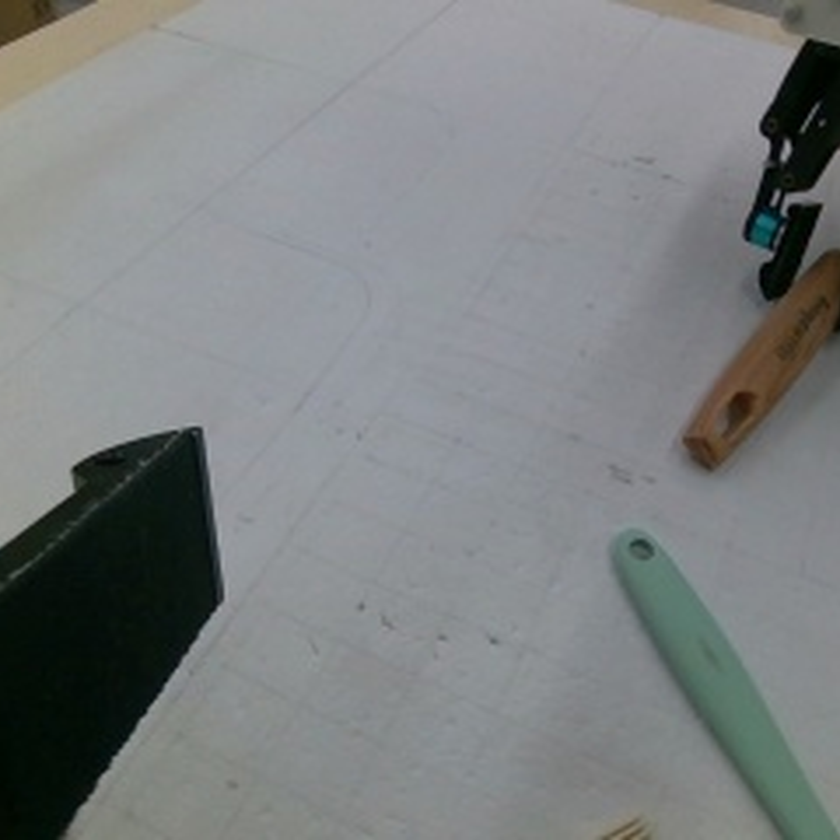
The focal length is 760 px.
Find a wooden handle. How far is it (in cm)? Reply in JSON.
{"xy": [799, 323], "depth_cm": 28.7}
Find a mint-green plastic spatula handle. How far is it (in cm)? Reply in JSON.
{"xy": [698, 652], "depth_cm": 21.3}
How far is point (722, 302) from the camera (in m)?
0.322
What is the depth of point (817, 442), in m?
0.275
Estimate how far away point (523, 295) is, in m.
0.314
